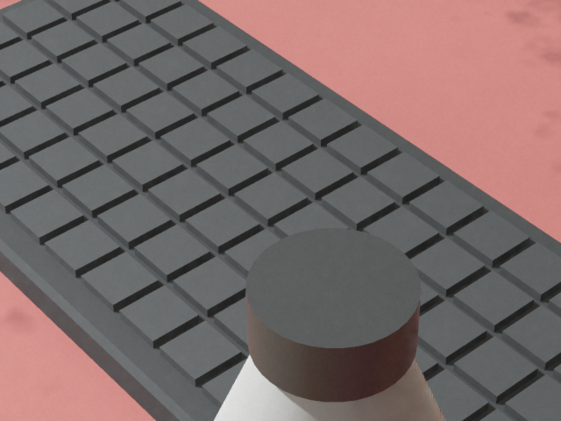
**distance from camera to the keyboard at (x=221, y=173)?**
47.6cm

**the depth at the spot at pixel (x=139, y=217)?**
46.0cm

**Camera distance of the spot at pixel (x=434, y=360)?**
41.4cm

